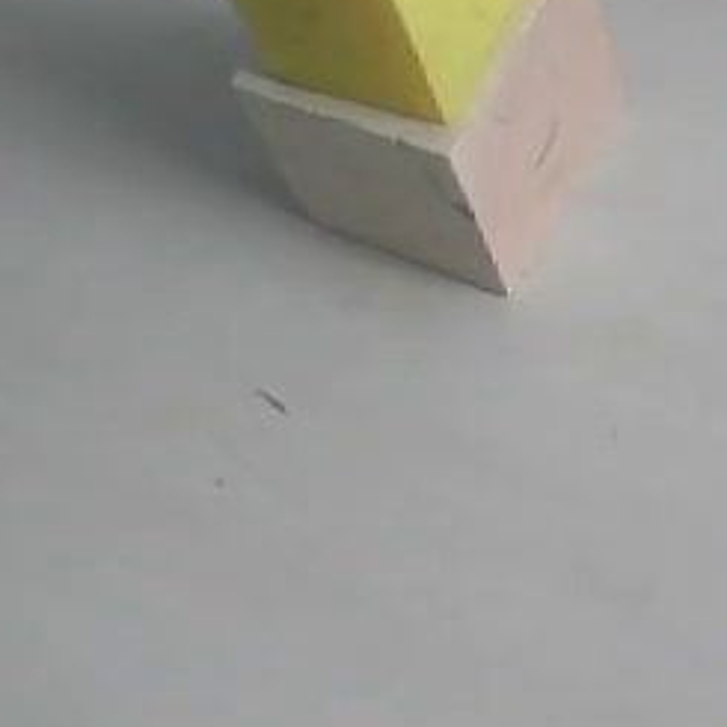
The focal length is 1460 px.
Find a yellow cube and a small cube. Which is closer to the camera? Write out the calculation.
Yellow cube: at (390, 31), depth ≈ 37.6 cm
Small cube: at (461, 194), depth ≈ 42.2 cm
Depths: 37.6 < 42.2
Answer: yellow cube
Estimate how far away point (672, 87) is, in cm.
48.4
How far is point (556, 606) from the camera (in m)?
0.430
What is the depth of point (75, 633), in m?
0.476
